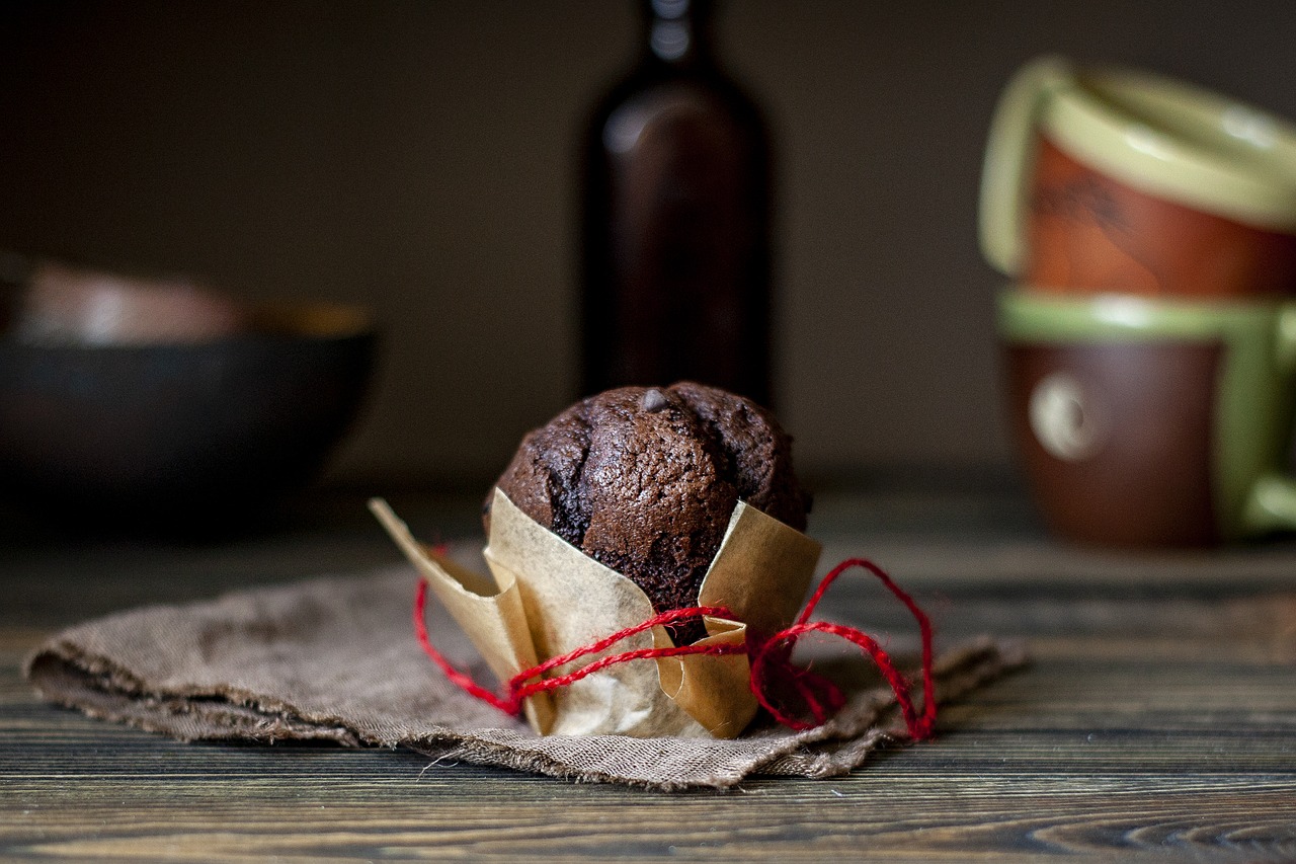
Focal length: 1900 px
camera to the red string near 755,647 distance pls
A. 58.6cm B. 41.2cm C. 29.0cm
B
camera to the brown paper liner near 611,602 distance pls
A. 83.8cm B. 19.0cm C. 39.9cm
C
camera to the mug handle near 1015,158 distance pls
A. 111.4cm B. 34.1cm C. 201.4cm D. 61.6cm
D
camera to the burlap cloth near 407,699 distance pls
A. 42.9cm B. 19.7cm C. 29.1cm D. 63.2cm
A
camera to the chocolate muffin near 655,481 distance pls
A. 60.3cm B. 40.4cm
B
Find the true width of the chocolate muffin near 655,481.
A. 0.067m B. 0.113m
A
